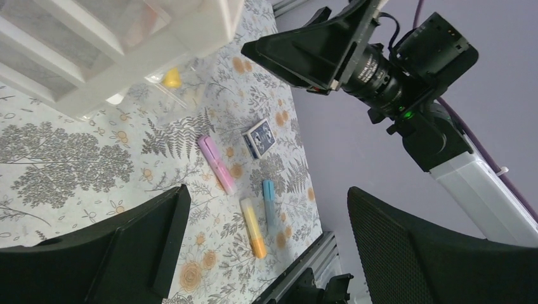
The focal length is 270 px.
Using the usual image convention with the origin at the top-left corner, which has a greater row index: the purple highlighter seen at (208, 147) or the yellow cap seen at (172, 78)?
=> The purple highlighter.
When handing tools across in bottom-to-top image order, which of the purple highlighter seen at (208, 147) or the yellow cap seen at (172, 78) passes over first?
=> The purple highlighter.
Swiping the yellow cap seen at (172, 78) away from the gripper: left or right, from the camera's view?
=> Left.
